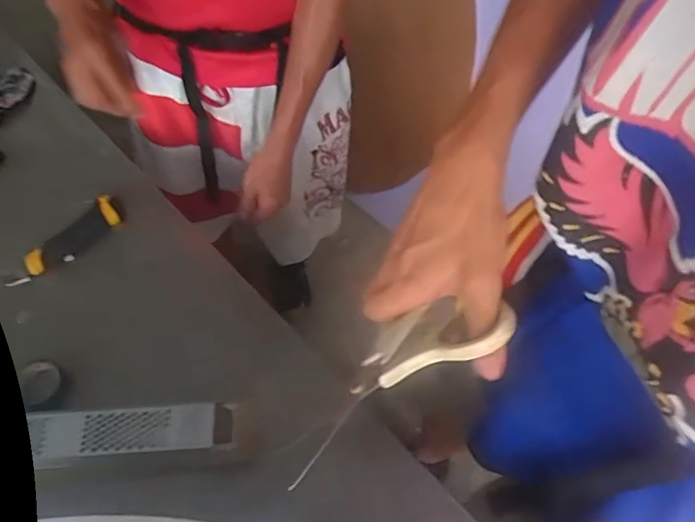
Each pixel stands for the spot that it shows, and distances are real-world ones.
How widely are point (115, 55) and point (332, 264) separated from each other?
88.1 cm

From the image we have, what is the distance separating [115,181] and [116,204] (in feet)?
0.19

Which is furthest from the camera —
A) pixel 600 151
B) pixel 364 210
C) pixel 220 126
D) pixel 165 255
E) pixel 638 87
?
pixel 364 210

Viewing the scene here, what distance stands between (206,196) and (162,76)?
269 millimetres

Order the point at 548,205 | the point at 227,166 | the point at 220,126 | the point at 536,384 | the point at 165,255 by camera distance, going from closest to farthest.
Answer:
the point at 548,205
the point at 536,384
the point at 165,255
the point at 220,126
the point at 227,166

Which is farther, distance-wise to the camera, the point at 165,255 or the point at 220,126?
the point at 220,126

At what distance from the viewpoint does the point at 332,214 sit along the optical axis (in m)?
1.14

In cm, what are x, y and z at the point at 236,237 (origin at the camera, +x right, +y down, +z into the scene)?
(-27.4, -5.9, 126.3)

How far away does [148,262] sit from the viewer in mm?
675

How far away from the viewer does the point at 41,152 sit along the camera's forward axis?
0.81 m

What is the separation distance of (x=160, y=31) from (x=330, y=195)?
46.2 cm

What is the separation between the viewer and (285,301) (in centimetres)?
136.1

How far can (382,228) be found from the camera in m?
1.67

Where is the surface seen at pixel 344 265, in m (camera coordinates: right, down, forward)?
(-0.010, 0.012, 1.435)

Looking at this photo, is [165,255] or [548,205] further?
[165,255]

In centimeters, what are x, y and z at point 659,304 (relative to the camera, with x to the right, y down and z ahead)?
(16.1, 2.2, 26.6)

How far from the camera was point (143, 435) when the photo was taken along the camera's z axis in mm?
507

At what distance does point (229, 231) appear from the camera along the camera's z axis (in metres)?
1.25

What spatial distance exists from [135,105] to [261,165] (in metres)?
0.18

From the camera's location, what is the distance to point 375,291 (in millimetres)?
366

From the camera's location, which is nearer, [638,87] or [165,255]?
[638,87]

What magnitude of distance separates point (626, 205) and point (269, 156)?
0.53 metres

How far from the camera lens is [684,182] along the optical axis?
0.820 feet
